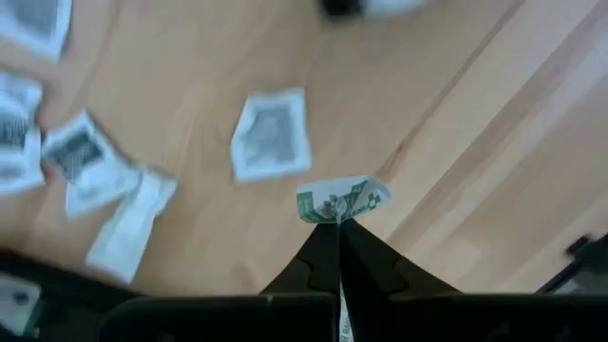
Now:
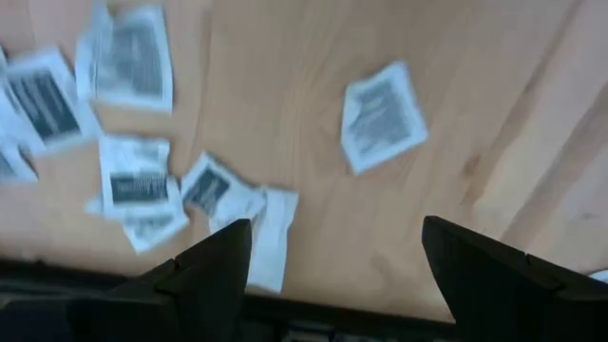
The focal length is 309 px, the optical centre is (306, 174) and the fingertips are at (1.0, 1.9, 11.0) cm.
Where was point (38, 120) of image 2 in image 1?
out of view
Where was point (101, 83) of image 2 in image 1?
out of view
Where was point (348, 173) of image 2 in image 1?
[231, 178]
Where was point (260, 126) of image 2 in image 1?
[154, 107]
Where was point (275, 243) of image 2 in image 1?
[138, 228]
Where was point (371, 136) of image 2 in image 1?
[260, 149]
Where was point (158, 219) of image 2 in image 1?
[3, 169]
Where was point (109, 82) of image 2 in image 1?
out of view
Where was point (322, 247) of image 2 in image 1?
[189, 244]
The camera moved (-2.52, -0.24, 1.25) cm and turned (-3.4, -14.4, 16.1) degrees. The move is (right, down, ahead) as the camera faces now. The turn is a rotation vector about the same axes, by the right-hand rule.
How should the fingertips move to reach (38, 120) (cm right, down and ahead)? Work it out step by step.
Match in image 1: out of view, so can't triangulate
Depth by eye ≈ 17.6 cm
Right of the camera ≈ -15.5 cm
Down from the camera ≈ -3.1 cm
Offset = (right, down, depth) - fingertips = (-15.5, -3.1, 17.6) - (1.0, 1.9, 11.0) = (-16.5, -5.0, 6.6) cm
Between the fingers? no
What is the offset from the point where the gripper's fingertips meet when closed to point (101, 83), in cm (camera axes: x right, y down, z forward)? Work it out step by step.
Match in image 1: out of view, so can't triangulate
Depth by eye ≈ 16.8 cm
Right of the camera ≈ -11.3 cm
Down from the camera ≈ -5.0 cm
Offset = (right, down, depth) - fingertips = (-11.3, -5.0, 16.8) - (1.0, 1.9, 11.0) = (-12.3, -6.9, 5.8) cm
Between the fingers? no
